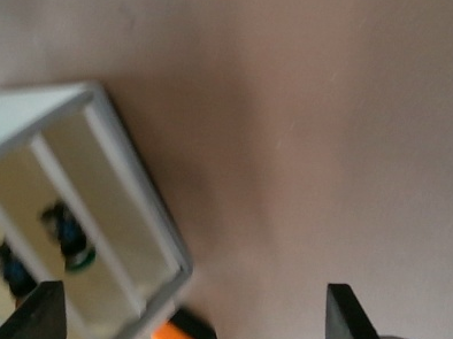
1. Relative to the TCP, is the drawer seen at (132,205) off to the right? True or false?
False
2. Tell me how far into the scene the drawer seen at (132,205) sits, measured from the camera. Report lengths in cm. Leave out the unit.
53.4
